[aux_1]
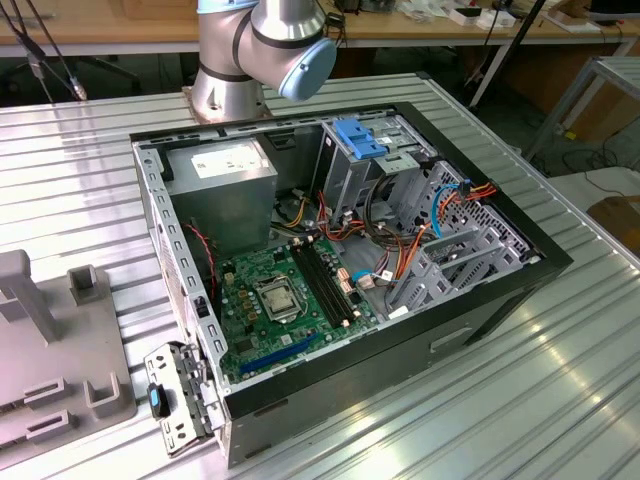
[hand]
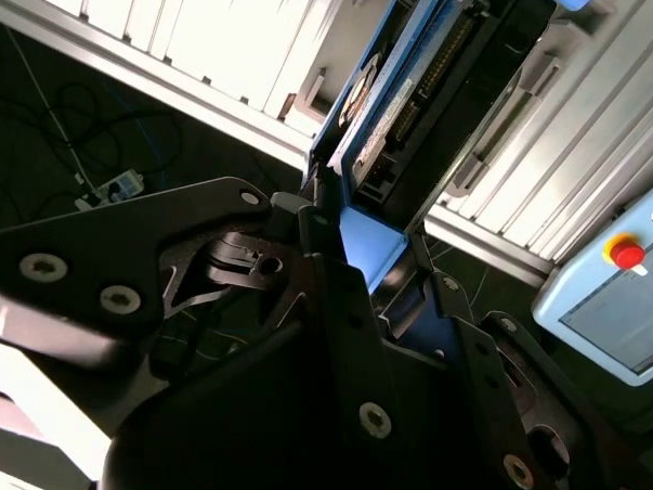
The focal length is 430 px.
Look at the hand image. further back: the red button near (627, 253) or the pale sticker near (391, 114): the red button
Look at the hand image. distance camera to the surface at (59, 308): 6.1 cm
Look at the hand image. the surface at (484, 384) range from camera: 8.4 cm
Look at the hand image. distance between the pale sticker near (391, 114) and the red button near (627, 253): 42.5 cm
